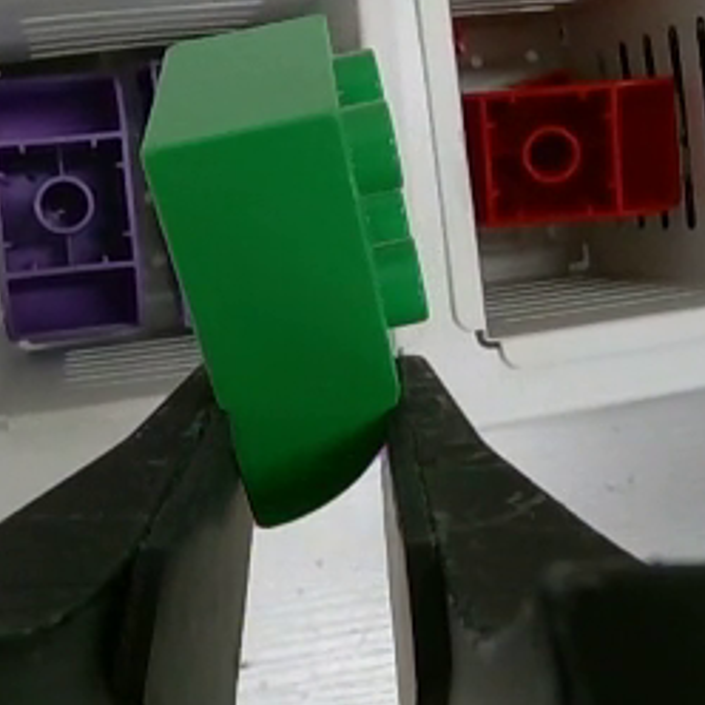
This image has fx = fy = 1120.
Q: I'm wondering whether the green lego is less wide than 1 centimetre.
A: no
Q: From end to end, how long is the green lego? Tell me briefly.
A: 5.2 centimetres.
